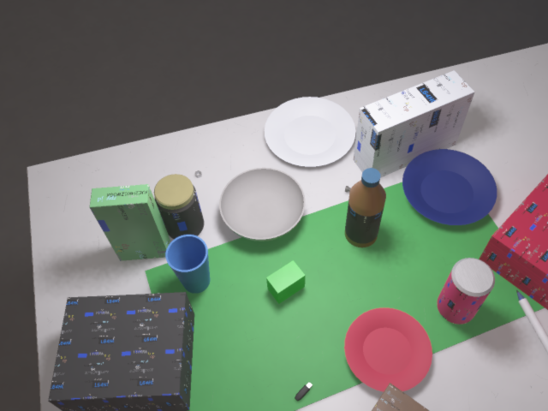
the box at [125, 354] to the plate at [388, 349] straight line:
419 mm
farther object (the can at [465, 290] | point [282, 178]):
point [282, 178]
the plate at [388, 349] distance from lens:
929 mm
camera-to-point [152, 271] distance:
1030 mm
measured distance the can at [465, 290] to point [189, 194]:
475 mm
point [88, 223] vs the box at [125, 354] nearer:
the box at [125, 354]
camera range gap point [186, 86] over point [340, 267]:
1582 mm
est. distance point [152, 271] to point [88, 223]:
174 mm
